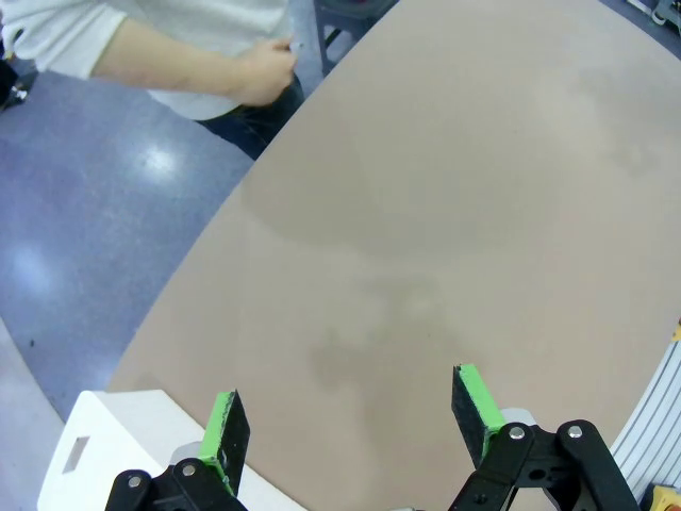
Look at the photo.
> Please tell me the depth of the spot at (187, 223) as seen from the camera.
Roughly 1581 millimetres.
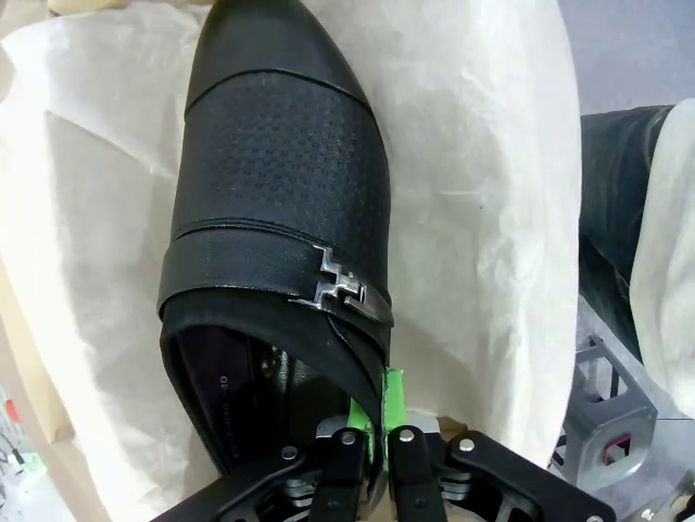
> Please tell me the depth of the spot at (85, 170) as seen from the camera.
Roughly 169 millimetres.
